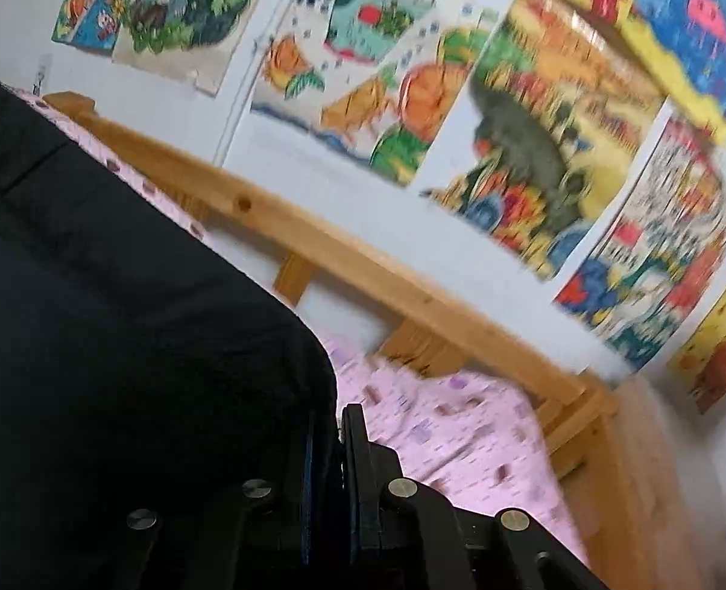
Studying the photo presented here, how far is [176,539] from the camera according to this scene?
5.6cm

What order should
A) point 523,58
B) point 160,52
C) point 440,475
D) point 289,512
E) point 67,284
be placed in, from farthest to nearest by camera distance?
point 160,52 > point 523,58 > point 440,475 > point 67,284 > point 289,512

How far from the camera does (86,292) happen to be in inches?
4.80

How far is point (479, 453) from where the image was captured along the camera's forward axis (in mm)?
303

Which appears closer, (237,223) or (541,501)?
(541,501)

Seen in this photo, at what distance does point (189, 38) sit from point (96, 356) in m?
0.563

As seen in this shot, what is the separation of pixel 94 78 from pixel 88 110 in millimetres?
72

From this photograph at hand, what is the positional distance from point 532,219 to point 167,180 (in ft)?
1.765

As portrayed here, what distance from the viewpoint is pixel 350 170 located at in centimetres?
50.7

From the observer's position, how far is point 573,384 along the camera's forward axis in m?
0.526

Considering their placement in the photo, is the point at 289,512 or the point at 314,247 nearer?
the point at 289,512

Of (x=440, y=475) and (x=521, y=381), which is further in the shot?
(x=521, y=381)

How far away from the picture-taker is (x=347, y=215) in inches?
21.21

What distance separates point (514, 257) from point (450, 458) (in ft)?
1.104

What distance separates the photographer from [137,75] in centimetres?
46.9

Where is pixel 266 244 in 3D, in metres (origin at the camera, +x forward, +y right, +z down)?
(0.534, -0.141, -0.076)

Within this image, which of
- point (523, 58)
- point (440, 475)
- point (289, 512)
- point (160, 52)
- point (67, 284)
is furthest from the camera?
point (160, 52)

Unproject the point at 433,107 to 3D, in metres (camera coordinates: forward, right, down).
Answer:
(0.447, 0.098, -0.250)

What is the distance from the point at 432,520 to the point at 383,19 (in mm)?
531

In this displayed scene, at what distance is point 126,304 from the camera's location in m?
0.125

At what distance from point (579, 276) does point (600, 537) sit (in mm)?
390

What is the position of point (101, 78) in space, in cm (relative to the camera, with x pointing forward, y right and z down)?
(47.4, -46.6, -41.8)

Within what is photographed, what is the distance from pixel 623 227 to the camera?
18.03 inches
